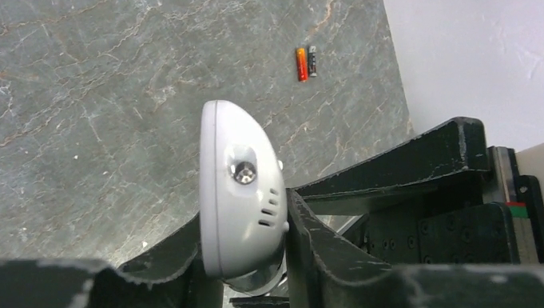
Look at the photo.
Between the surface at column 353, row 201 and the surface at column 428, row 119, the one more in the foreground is the surface at column 353, row 201.
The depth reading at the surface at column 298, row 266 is 89 millimeters.
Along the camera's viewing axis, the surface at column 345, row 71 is 541 millimeters out.
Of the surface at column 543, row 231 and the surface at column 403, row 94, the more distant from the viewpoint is the surface at column 403, row 94.
